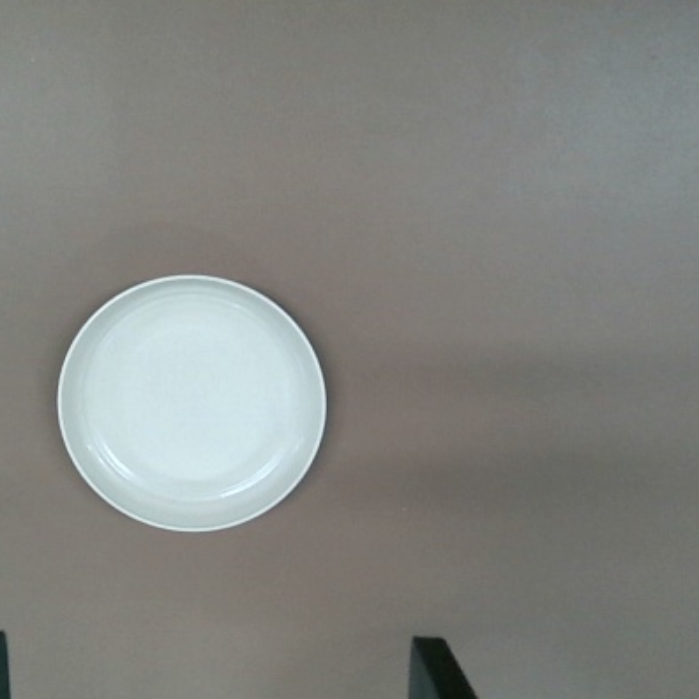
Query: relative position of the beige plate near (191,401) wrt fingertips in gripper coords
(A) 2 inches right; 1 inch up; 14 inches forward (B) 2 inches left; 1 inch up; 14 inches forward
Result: (B)
